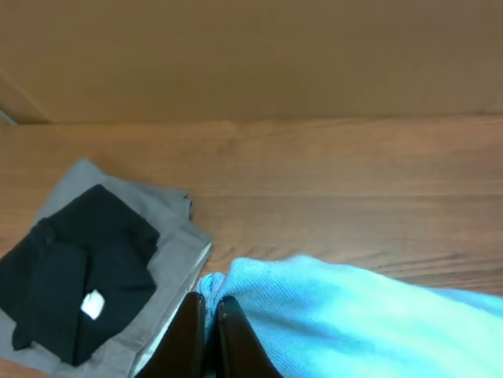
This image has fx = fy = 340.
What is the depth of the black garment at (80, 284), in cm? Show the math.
True span ≈ 17.3 cm
Endpoints: (30, 231), (122, 328)
Apparent span = √((122 − 30)² + (328 − 231)²) = 134 px
Depth = focal length × true span ÷ apparent span = 340 × 17.3 ÷ 134 = 43.9 cm
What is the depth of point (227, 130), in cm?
64.5
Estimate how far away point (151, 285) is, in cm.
43.7
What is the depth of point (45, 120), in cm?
69.8
